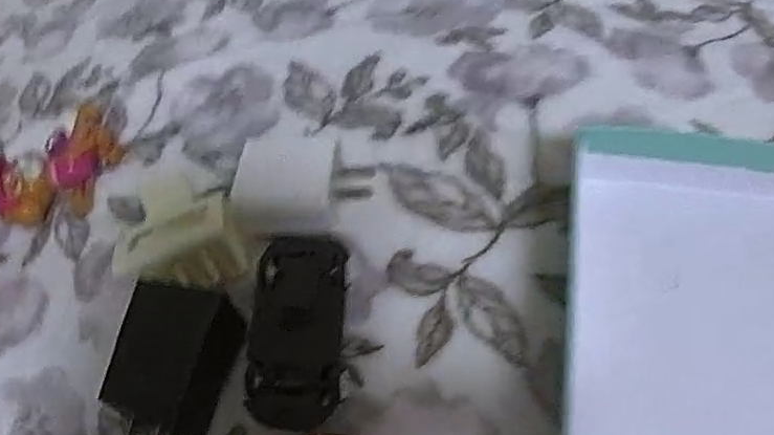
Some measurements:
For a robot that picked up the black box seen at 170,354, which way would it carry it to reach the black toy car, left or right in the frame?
right
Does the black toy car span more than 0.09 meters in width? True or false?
false
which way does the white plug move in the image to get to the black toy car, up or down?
down
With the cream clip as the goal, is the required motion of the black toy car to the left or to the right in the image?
left
